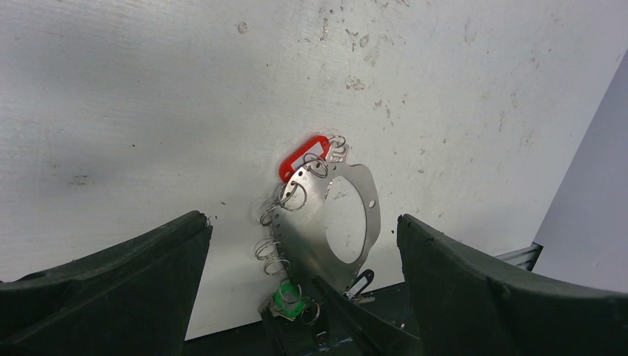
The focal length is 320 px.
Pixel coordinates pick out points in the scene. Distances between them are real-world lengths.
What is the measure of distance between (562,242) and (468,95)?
57.5cm

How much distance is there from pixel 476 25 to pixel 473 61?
0.117 ft

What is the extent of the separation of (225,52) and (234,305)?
201mm

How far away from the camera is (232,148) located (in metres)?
0.219

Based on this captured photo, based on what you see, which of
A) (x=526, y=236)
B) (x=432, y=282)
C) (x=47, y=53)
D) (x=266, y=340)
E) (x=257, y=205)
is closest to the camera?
(x=432, y=282)

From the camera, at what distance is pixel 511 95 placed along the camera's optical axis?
0.409 metres

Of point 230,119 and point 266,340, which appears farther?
point 266,340

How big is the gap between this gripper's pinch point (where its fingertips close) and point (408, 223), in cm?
4.8

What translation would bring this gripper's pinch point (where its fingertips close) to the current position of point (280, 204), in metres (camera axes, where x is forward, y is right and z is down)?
(0.111, -0.021, 0.001)

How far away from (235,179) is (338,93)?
0.338 ft

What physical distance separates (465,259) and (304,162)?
0.180 m

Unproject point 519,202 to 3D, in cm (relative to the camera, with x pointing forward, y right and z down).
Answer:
(56.7, 37.0, 3.6)

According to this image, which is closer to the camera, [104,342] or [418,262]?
[104,342]

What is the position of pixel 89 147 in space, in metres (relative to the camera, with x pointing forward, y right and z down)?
(0.171, -0.120, -0.019)

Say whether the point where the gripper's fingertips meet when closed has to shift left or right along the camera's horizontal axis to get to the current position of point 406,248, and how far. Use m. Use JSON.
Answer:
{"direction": "right", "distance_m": 0.044}

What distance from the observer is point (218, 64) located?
0.634 ft

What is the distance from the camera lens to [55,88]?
0.507ft

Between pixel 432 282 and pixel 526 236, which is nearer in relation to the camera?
pixel 432 282

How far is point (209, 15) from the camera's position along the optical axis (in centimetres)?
18.0

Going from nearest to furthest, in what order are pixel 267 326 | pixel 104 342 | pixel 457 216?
pixel 104 342 < pixel 267 326 < pixel 457 216

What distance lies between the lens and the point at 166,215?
0.689 feet

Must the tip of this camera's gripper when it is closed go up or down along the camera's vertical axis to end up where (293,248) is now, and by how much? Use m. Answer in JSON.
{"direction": "down", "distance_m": 0.042}

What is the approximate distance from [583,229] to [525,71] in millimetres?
476

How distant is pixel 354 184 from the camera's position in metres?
0.300

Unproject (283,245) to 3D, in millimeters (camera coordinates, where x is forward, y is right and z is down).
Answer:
(278, -25, 54)

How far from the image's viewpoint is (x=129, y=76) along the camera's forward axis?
170mm

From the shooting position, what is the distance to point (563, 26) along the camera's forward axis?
41.8 centimetres
